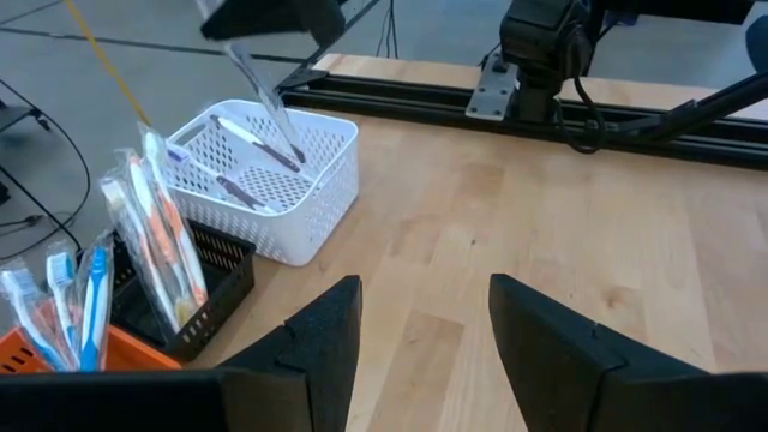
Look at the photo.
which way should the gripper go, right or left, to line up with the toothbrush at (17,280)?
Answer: Left.
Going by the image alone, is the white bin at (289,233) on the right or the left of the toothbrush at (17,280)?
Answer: Right.
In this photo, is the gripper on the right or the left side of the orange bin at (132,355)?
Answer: Right.
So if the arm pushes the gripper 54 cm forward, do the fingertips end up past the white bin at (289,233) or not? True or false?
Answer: True.
